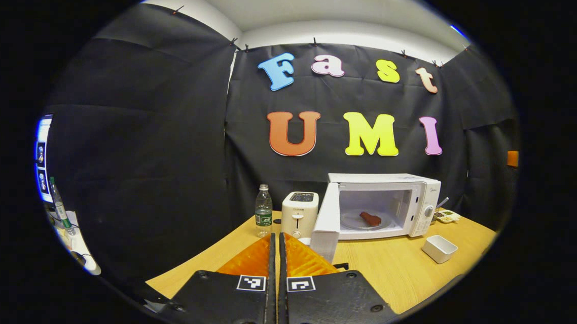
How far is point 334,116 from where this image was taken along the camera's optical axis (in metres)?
0.886

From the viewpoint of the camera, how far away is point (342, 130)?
0.875 metres

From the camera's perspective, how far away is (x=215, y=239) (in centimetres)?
79.8

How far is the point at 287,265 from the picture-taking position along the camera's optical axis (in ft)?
0.279

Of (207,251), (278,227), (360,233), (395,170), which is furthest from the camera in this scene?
(395,170)

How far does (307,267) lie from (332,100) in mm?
985

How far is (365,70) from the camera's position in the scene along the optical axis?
33.67 inches

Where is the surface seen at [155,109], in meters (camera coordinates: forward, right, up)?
(0.508, -0.594, 0.270)

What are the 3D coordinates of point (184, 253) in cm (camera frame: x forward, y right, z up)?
(59.3, -54.2, -55.5)

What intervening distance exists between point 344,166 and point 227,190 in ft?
2.291

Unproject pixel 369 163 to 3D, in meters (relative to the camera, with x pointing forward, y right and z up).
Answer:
(0.839, 0.462, -0.011)

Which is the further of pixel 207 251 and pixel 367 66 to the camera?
pixel 367 66

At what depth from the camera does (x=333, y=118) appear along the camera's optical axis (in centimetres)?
88.6

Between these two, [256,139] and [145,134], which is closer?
[145,134]

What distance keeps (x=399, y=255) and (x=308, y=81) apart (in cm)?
109.3

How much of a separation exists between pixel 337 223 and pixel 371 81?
1091mm

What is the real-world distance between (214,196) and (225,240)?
44.9 centimetres

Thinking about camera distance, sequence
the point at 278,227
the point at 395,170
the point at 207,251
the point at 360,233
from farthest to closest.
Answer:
the point at 395,170, the point at 278,227, the point at 360,233, the point at 207,251

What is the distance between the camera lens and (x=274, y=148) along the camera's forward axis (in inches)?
35.93

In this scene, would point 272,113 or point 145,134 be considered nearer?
point 145,134

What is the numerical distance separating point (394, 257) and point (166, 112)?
1072 mm

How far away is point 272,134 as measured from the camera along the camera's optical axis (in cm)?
91.4

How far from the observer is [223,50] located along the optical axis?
79.9 cm
